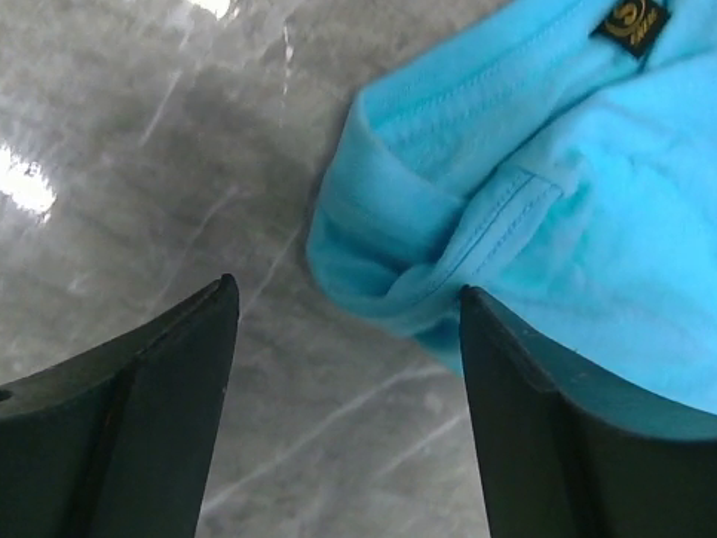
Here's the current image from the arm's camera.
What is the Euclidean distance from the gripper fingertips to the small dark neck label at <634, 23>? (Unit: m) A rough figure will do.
It's 0.11 m.
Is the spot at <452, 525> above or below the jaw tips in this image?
In the image, the spot at <452, 525> is below the jaw tips.
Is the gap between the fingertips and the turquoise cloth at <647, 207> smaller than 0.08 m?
No
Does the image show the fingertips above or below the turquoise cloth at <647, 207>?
In the image, the fingertips are below the turquoise cloth at <647, 207>.
